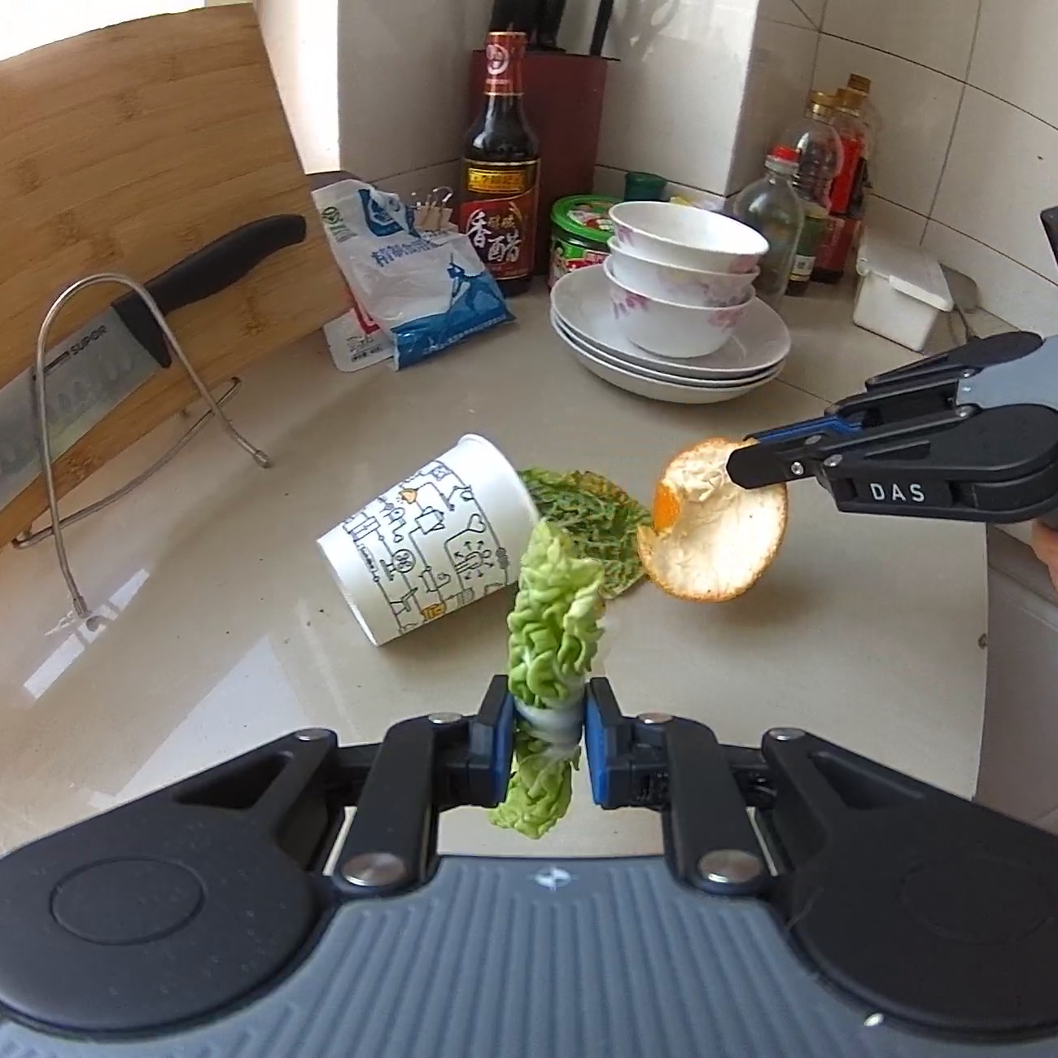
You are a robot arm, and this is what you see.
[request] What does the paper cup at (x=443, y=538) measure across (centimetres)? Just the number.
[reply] 5.8
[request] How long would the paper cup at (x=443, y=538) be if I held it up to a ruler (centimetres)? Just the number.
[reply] 8.5
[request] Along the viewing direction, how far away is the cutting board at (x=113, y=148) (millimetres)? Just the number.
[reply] 208
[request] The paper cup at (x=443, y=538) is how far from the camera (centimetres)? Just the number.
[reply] 23.7
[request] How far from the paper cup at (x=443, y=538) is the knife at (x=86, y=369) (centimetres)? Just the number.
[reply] 20.8
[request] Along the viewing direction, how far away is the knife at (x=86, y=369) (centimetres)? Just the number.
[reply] 22.7
